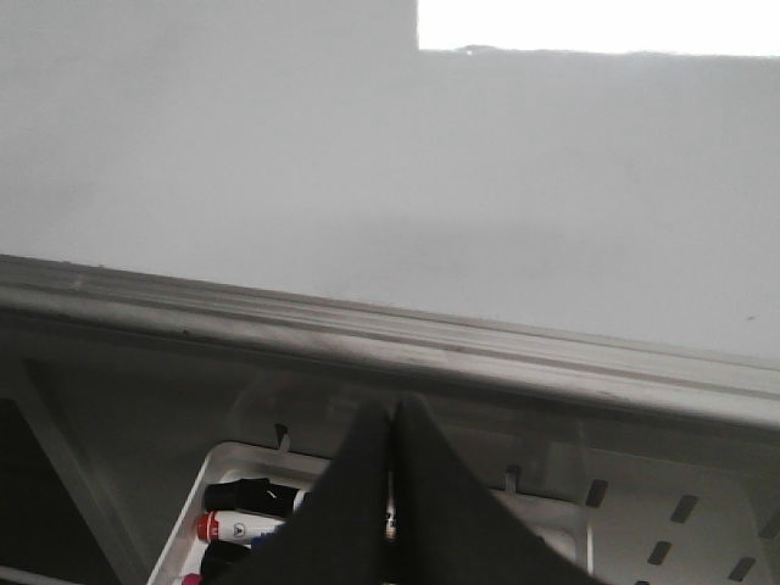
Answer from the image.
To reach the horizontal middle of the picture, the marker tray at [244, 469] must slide right.
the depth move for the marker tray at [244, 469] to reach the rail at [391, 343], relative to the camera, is closer
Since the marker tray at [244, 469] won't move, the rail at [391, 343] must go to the left in the image to meet it.
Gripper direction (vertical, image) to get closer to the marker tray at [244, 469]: down.
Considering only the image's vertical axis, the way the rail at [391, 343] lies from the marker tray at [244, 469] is up.
